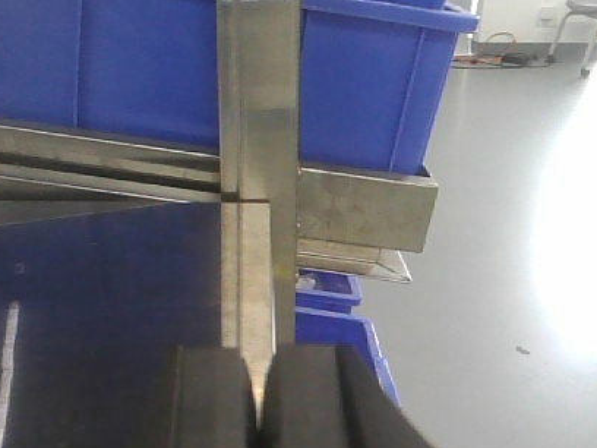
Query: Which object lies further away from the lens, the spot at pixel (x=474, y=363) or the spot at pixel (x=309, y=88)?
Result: the spot at pixel (x=474, y=363)
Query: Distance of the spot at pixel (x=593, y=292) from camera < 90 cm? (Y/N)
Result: N
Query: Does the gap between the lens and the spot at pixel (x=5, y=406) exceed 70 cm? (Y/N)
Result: N
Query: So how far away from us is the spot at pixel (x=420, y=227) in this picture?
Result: 67.0 cm
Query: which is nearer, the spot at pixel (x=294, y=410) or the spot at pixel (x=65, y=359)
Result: the spot at pixel (x=294, y=410)
